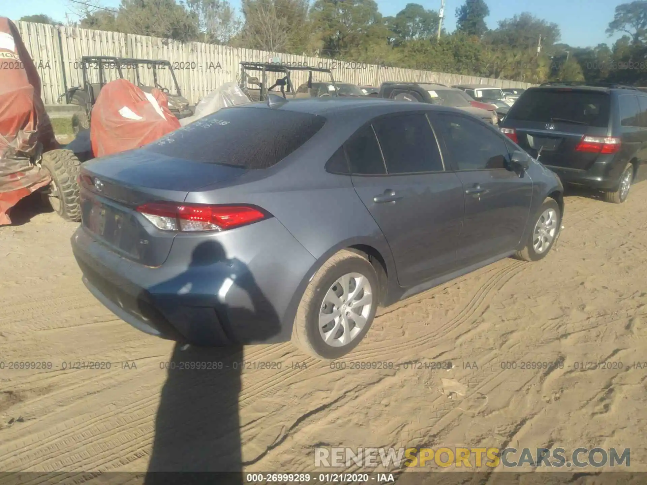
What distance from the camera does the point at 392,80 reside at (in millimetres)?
26594

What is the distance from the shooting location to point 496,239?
449 centimetres

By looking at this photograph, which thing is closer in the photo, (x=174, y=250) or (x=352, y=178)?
(x=174, y=250)

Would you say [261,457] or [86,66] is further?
[86,66]

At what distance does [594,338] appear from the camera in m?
3.88

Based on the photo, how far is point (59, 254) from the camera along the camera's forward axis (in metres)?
4.98

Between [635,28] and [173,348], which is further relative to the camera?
[635,28]

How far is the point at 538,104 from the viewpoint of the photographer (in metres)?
7.80

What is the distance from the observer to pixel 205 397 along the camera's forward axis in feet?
9.87

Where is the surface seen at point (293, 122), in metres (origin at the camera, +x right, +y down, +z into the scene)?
(-0.20, -0.81, 3.45)

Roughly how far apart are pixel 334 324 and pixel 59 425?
1.66 metres

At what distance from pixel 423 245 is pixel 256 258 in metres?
1.46

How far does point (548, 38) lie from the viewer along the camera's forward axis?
65750 mm

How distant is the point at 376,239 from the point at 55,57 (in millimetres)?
14594

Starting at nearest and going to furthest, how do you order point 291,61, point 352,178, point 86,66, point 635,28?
point 352,178 < point 86,66 < point 291,61 < point 635,28

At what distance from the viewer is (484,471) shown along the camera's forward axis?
2.60 m

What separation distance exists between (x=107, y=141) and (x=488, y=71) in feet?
139

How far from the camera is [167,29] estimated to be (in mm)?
25078

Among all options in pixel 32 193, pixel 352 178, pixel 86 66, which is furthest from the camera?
pixel 86 66

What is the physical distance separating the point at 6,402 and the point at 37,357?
0.46m

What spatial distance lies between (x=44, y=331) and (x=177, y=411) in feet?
4.59

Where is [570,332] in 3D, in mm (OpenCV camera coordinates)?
(1917, 700, 3955)

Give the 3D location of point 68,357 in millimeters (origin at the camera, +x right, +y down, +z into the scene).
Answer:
(-1667, 756, 3334)
